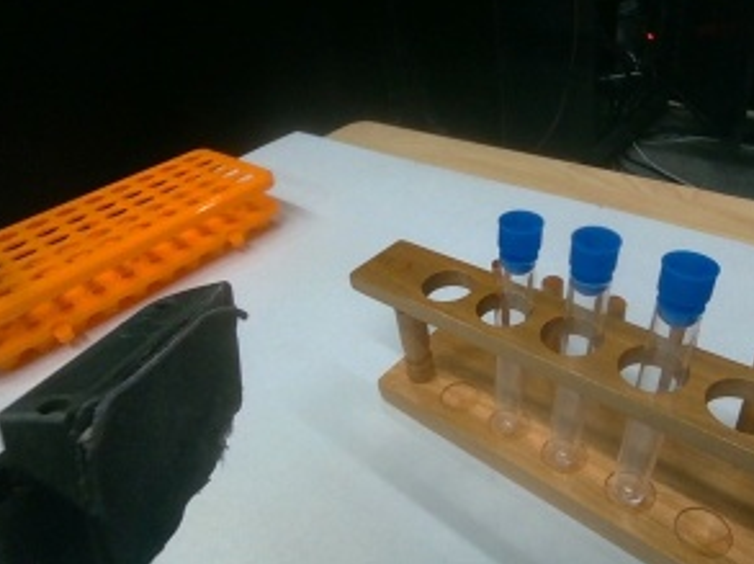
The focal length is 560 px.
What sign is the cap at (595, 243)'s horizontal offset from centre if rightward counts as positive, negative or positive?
Positive.
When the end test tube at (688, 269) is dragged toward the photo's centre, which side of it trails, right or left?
Right.
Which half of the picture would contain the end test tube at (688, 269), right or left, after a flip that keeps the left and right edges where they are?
Right.
